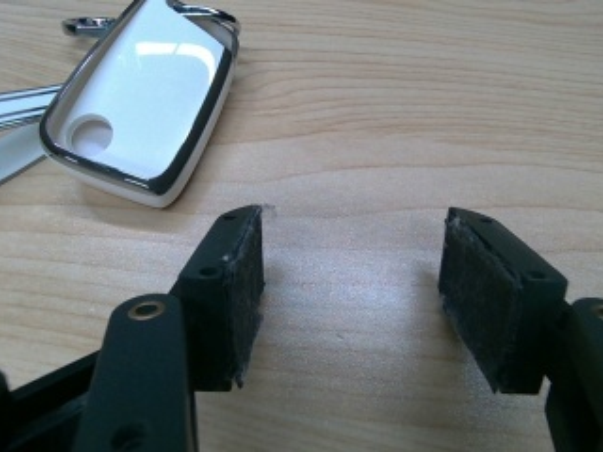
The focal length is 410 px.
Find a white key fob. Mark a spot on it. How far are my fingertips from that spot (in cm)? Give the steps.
Where the fingertips would meet: at (352, 249), depth: about 11.2 cm
White key fob: at (127, 123), depth: about 11.7 cm
Forward = object depth - fingertip depth = 11.7 - 11.2 = 0.5 cm
Right of the fingertips: about -6.4 cm
Down from the fingertips: about -3.6 cm
Distance = sqrt(forward^2 + right^2 + down^2) = sqrt(0.5^2 + (-6.4)^2 + (-3.6)^2) = 7.4 cm
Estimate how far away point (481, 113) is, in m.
0.143
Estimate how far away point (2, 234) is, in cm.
11.6
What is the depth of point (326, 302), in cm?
10.9
